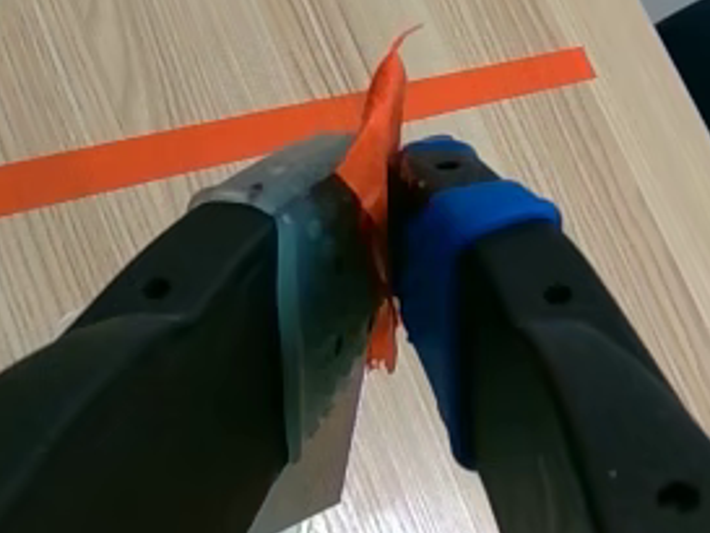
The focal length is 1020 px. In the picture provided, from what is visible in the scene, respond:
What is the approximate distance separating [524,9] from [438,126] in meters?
0.101

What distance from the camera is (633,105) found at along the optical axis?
552 millimetres

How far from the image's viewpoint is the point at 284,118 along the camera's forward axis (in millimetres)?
457

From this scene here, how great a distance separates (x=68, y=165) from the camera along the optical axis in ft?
1.343

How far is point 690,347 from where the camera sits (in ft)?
1.679

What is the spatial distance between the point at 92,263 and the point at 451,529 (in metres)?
0.177

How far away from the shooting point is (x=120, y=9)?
44.1 centimetres

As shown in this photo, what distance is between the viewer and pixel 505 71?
1.708ft

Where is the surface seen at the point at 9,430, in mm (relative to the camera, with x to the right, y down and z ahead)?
(-23, 11, 73)

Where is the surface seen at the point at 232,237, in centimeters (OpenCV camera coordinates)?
(-1.1, -0.3, 10.0)

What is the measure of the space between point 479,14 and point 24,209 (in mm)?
252

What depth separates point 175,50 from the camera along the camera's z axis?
445 millimetres

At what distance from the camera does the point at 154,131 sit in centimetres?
42.9

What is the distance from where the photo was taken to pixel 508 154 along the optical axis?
19.78 inches

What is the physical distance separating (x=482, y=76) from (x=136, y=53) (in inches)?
6.84

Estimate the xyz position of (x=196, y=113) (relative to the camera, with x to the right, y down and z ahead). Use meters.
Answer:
(-0.066, -0.066, 0.440)
